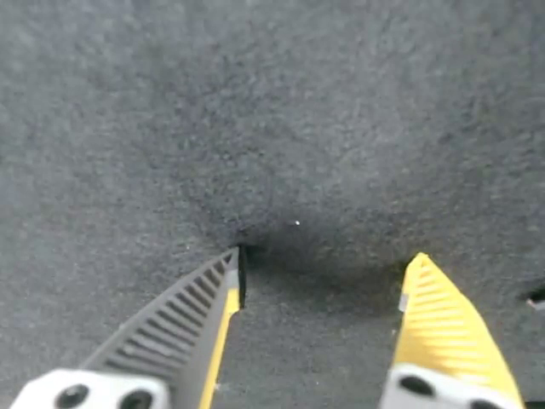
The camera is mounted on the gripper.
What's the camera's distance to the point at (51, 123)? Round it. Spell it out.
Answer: Seventeen centimetres.
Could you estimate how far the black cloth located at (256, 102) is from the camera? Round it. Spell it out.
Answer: Fifteen centimetres.
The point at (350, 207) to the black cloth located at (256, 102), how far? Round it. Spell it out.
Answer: Seven centimetres.
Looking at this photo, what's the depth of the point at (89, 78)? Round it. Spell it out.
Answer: Sixteen centimetres.
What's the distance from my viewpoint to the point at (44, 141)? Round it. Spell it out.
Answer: Eighteen centimetres.
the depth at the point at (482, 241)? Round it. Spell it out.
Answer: Nineteen centimetres.
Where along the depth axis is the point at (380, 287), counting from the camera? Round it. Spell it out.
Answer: Twenty-one centimetres.
